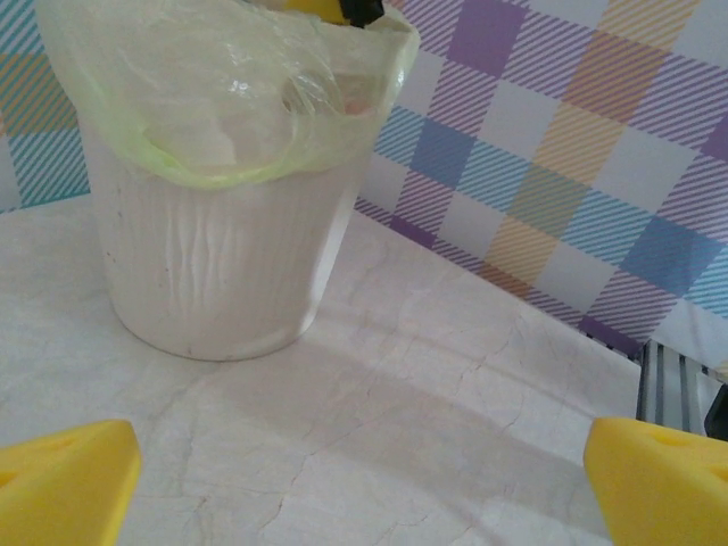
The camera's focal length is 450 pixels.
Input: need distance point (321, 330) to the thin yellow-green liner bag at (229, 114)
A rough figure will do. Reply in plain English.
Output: Roughly 11 in in a straight line.
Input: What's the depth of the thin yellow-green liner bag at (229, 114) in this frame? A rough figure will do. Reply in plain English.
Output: Looks like 10 in.
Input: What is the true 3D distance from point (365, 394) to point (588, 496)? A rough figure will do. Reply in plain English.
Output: About 9 in, straight-line.
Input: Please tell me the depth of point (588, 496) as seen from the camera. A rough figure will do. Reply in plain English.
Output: Looks like 16 in.
